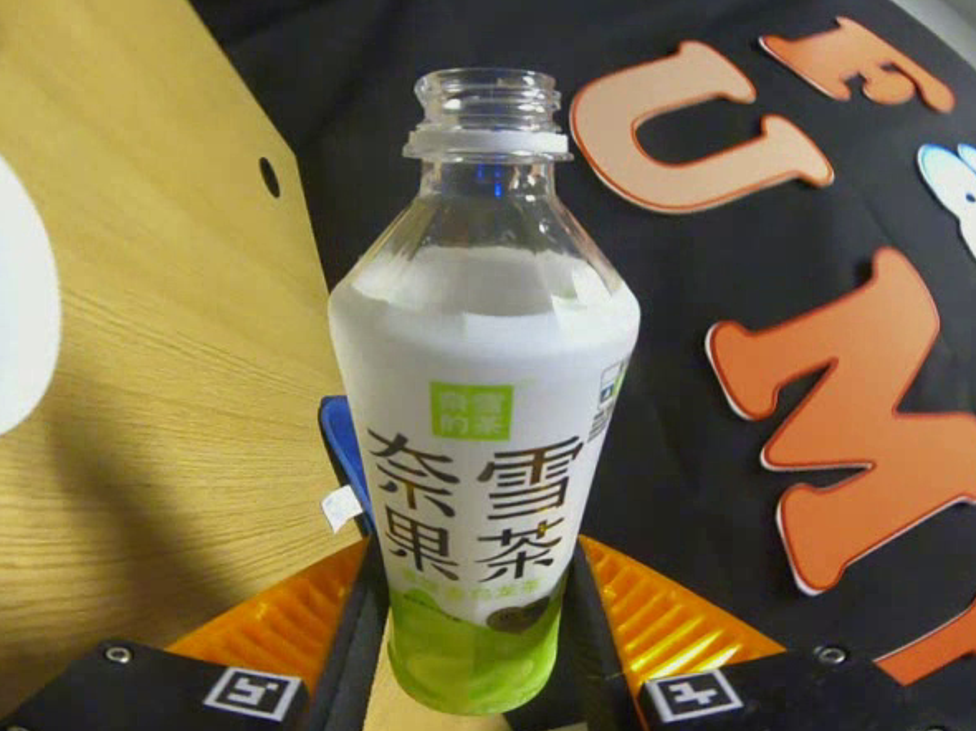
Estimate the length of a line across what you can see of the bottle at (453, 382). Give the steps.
Real size ~ 4.8 cm
Endpoints: (336, 352), (607, 422)
Apparent size = sqrt((607 - 336)**2 + (422 - 352)**2) = 280 px
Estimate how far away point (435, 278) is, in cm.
8.1
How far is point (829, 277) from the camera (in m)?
0.504
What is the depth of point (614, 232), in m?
0.551
